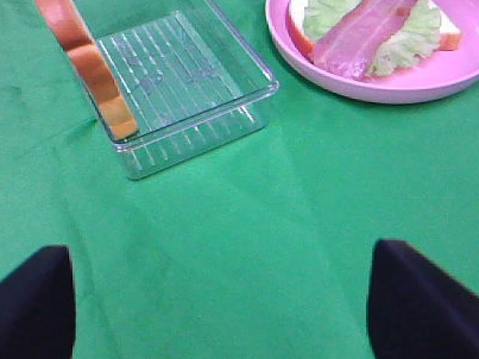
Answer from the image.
the lettuce seen at (x=417, y=39) camera range = 494 mm
the lettuce seen at (x=417, y=39) left/right from fingers = Right: 173 mm
